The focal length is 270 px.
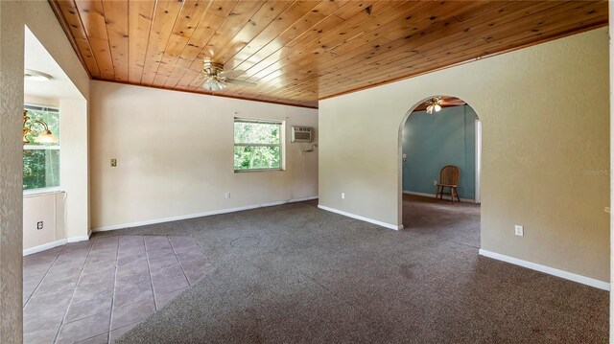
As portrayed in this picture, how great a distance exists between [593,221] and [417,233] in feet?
6.40

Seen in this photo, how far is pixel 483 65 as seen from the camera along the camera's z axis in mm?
3184

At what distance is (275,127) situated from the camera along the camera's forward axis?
20.9 feet

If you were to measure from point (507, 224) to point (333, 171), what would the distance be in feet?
10.2

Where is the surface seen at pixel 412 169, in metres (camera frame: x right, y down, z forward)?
(3.13, -0.09, 7.91)

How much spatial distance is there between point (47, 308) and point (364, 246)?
3210 mm

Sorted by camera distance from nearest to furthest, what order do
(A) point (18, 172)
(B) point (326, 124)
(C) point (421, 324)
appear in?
(A) point (18, 172)
(C) point (421, 324)
(B) point (326, 124)

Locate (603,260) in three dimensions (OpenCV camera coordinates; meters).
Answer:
(2.73, 0.81, 2.44)

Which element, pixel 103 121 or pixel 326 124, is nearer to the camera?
pixel 103 121

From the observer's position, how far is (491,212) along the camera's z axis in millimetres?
3178

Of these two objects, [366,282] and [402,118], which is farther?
[402,118]

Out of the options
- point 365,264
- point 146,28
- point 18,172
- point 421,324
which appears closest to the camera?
point 18,172

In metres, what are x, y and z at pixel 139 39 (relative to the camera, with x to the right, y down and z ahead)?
(-1.72, -1.36, 2.72)

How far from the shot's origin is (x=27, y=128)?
3.48 metres

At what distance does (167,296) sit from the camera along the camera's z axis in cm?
235

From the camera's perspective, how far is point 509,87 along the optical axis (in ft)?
9.77

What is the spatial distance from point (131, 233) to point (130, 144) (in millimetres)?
1495

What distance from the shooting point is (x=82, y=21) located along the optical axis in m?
2.35

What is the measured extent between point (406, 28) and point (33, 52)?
3.07 m

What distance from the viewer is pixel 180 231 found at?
4.30m

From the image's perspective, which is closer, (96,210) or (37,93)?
(37,93)

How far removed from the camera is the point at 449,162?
707 centimetres

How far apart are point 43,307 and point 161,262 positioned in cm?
104
